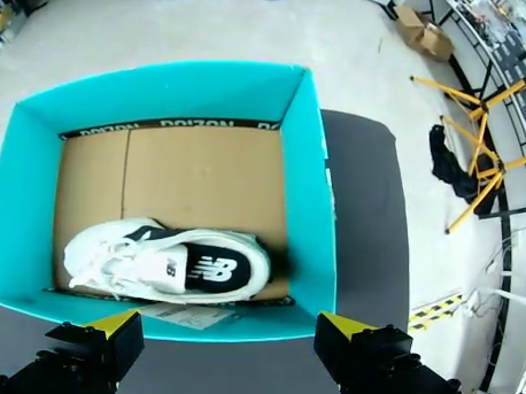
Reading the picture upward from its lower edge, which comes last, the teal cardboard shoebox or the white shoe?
the teal cardboard shoebox
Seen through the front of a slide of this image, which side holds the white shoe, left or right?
left
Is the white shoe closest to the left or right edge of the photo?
left
